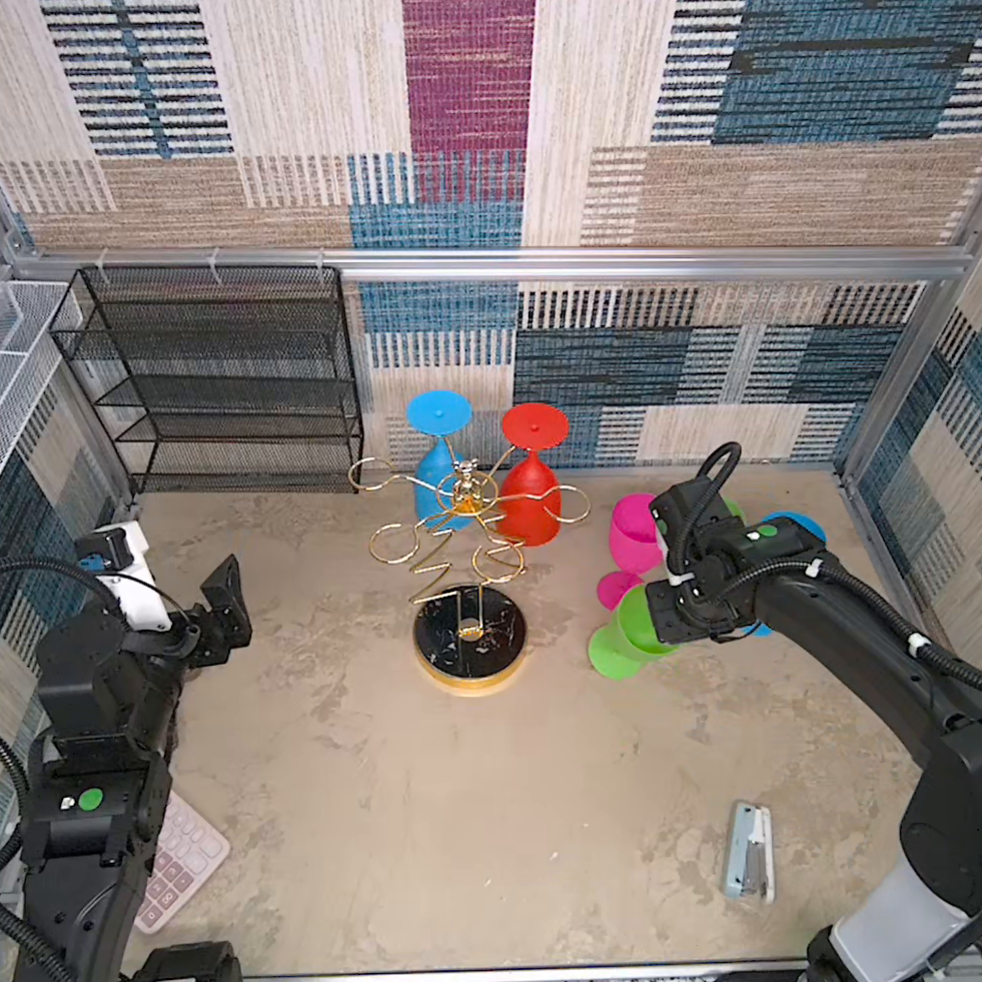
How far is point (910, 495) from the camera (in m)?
1.115
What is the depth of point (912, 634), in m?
0.525
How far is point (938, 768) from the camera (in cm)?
46.6
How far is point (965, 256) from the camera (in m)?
0.942
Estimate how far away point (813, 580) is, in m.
0.577
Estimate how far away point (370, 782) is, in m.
0.919
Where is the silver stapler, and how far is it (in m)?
(752, 831), 0.846 m
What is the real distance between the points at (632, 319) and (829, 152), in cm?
29.7
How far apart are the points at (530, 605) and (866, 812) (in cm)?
47.6
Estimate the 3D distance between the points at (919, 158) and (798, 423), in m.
0.412
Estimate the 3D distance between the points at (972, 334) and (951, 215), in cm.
15.0
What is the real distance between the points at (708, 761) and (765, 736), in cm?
8.4
